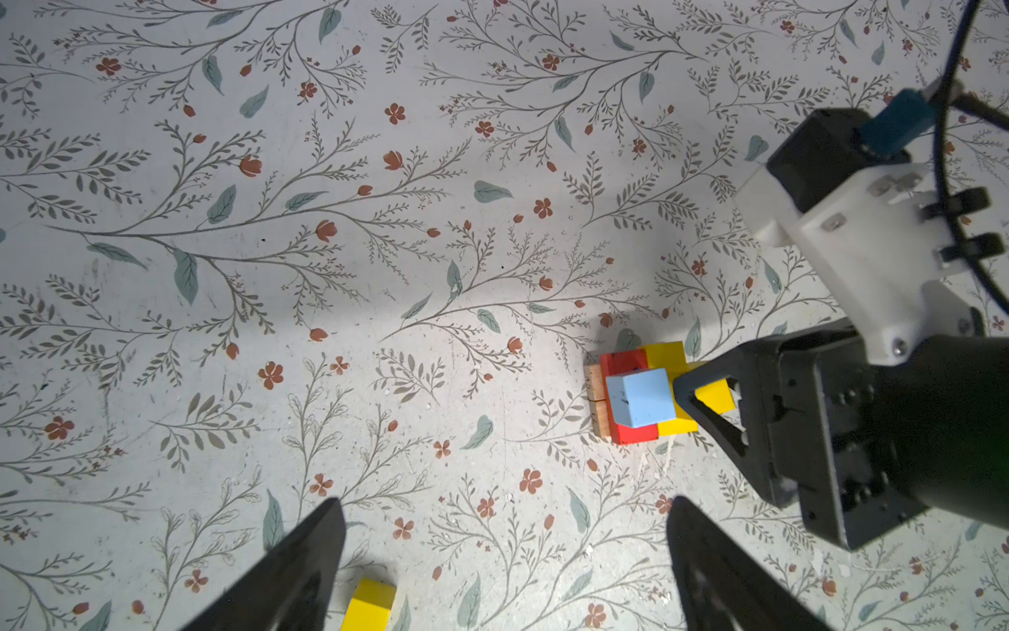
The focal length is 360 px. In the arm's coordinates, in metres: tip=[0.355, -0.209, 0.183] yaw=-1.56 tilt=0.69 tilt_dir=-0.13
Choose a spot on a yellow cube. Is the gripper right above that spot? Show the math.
Yellow cube: pixel (369, 608)
Where the gripper would land: (474, 443)
Offset right in the picture ≈ -0.063 m
Offset up in the picture ≈ -0.084 m
Picture right, in the arm's axes = (cos(yaw), sin(yaw)) = (cos(-1.56), sin(-1.56)) = (0.011, -1.000)
Picture up, in the arm's axes = (-sin(yaw), cos(yaw)) = (1.000, 0.011)
Move = offset right * picture right + offset up * picture up = -0.063 * (0.011, -1.000) + (-0.084) * (1.000, 0.011) = (-0.085, 0.062) m
Goal = tip + move = (0.355, -0.209) + (-0.085, 0.062) = (0.270, -0.147) m
Length of the move = sqrt((-0.085)^2 + 0.062^2) = 0.105 m
Lined up (within 0.02 m)? 0.105 >= 0.02, so no
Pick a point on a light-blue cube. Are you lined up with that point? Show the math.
Light-blue cube: pixel (639, 390)
Where the gripper would land: (474, 443)
Offset right in the picture ≈ 0.098 m
Offset up in the picture ≈ 0.033 m
Picture right, in the arm's axes = (cos(yaw), sin(yaw)) = (cos(-1.56), sin(-1.56)) = (0.011, -1.000)
Picture up, in the arm's axes = (-sin(yaw), cos(yaw)) = (1.000, 0.011)
Move = offset right * picture right + offset up * picture up = 0.098 * (0.011, -1.000) + 0.033 * (1.000, 0.011) = (0.034, -0.098) m
Goal = tip + move = (0.355, -0.209) + (0.034, -0.098) = (0.389, -0.307) m
Length of the move = sqrt(0.034^2 + (-0.098)^2) = 0.104 m
Lined up (within 0.02 m)? 0.104 >= 0.02, so no
